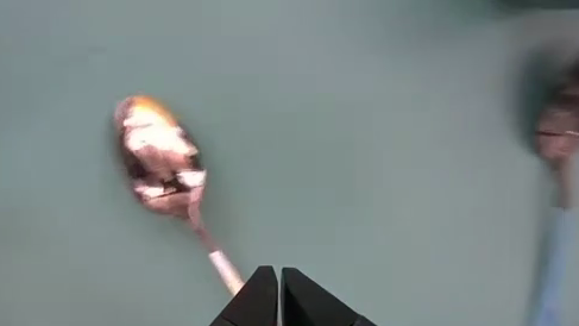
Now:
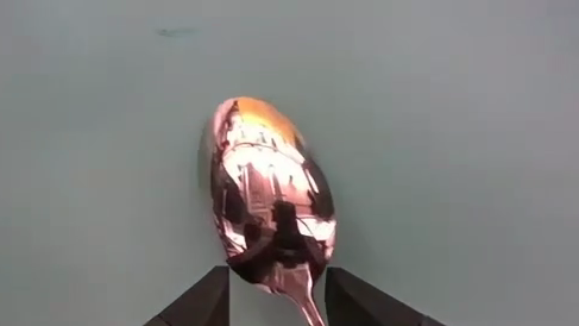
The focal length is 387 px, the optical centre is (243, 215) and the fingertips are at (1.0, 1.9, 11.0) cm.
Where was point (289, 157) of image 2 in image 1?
[171, 134]
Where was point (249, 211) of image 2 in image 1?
[149, 170]
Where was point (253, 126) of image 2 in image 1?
[144, 115]
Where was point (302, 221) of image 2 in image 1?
[184, 173]
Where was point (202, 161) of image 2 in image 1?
[110, 139]
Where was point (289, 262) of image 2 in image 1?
[175, 193]
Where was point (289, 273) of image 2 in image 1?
[174, 198]
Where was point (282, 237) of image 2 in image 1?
[172, 183]
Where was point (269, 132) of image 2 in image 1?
[156, 119]
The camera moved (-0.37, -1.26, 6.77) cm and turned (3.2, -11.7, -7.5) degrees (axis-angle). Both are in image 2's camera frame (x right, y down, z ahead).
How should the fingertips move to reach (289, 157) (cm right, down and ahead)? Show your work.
In image 1: (171, 134)
Lens distortion: small
Without the rotation = (171, 134) rotated by (-3.2, 11.7, 7.5) degrees = (260, 154)
Disparity in x = 260 - 289 = -29 px
Pixels from centre = 260 - 243 = 17 px
Depth = (focal length * move right - pixels from centre * move ahead) / disparity = (387 * (-0.37) - 17 * 6.77) / (-29) = (-143.19 - 115.09) / (-29) = -258.28 / (-29) = 8.9 cm
Right of the camera = (x - centre x) * depth / focal length = (289 - 243) * 8.9 / 387 = 1.1 cm
Down from the camera = (y - centre y) * depth / focal length = (157 - 215) * 8.9 / 387 = -1.3 cm
Offset = (right, down, depth) - fingertips = (1.1, -1.3, 8.9) - (1.0, 1.9, 11.0) = (0.1, -3.2, -2.1) cm
Between the fingers? no
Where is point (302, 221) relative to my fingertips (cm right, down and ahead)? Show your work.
In image 1: (184, 173)
Lens distortion: small
Without the rotation = (184, 173) rotated by (-3.2, 11.7, 7.5) degrees = (268, 193)
Disparity in x = 268 - 302 = -34 px
Pixels from centre = 268 - 243 = 25 px
Depth = (focal length * move right - pixels from centre * move ahead) / disparity = (387 * (-0.37) - 25 * 6.77) / (-34) = (-143.19 - 169.25) / (-34) = -312.44 / (-34) = 9.2 cm
Right of the camera = (x - centre x) * depth / focal length = (302 - 243) * 9.2 / 387 = 1.4 cm
Down from the camera = (y - centre y) * depth / focal length = (221 - 215) * 9.2 / 387 = 0.1 cm
Offset = (right, down, depth) - fingertips = (1.4, 0.1, 9.2) - (1.0, 1.9, 11.0) = (0.4, -1.8, -1.8) cm
Between the fingers? no
